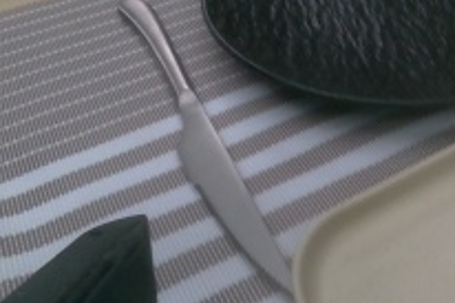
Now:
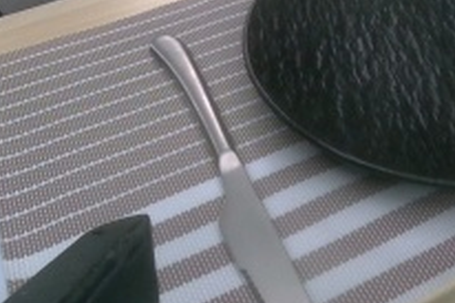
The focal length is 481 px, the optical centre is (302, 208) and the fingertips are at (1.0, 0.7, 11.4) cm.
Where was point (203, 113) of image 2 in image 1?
[165, 62]
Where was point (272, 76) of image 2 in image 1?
[228, 24]
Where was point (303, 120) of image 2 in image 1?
[255, 58]
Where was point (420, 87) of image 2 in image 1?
[365, 33]
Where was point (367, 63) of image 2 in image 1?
[317, 15]
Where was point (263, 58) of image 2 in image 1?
[220, 9]
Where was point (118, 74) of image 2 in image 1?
[87, 32]
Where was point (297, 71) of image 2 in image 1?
[251, 21]
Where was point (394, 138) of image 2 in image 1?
[337, 72]
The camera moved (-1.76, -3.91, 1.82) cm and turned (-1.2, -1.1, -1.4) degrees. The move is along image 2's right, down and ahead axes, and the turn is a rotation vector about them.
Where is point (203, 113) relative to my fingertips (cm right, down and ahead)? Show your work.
Match in image 1: (165, 62)
Lens distortion: small
Without the rotation = (165, 62) rotated by (1.2, 1.1, 1.4) degrees = (178, 49)
Shift in y = 49 - 113 = -64 px
Pixels from centre = 49 - 208 = -159 px
Depth = (focal length · move down - pixels from centre · move ahead) / shift = (481 · (-3.91) - (-159) · 1.82) / (-64) = (-1880.71 - (-289.38)) / (-64) = -1591.33 / (-64) = 24.9 cm
Right of the camera = (x - centre x) · depth / focal length = (203 - 302) · 24.9 / 481 = -5.1 cm
Down from the camera = (y - centre y) · depth / focal length = (113 - 208) · 24.9 / 481 = -4.9 cm
Offset = (right, down, depth) - fingertips = (-5.1, -4.9, 24.9) - (1.0, 0.7, 11.4) = (-6.1, -5.6, 13.5) cm
If I closed now, would that point be between the fingertips? no
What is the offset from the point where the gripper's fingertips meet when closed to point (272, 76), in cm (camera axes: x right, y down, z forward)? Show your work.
Match in image 1: (228, 24)
Lens distortion: small
Without the rotation = (228, 24) rotated by (1.2, 1.1, 1.4) degrees = (242, 11)
Shift in y = 11 - 76 = -65 px
Pixels from centre = 11 - 208 = -197 px
Depth = (focal length · move down - pixels from centre · move ahead) / shift = (481 · (-3.91) - (-197) · 1.82) / (-65) = (-1880.71 - (-358.54)) / (-65) = -1522.17 / (-65) = 23.4 cm
Right of the camera = (x - centre x) · depth / focal length = (272 - 302) · 23.4 / 481 = -1.5 cm
Down from the camera = (y - centre y) · depth / focal length = (76 - 208) · 23.4 / 481 = -6.4 cm
Offset = (right, down, depth) - fingertips = (-1.5, -6.4, 23.4) - (1.0, 0.7, 11.4) = (-2.5, -7.1, 12.0) cm
If I closed now, would that point be between the fingertips? no
